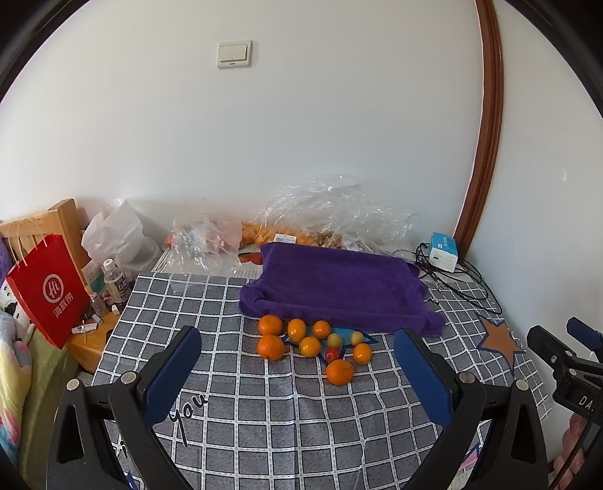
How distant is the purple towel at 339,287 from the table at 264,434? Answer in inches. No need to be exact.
13 inches.

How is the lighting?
The scene is lit by soft, fairly even light, with no harsh glare.

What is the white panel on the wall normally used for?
It is a switch normally used for turning lights on and off.

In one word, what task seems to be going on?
Sorting

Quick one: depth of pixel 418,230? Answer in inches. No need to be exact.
28 inches.

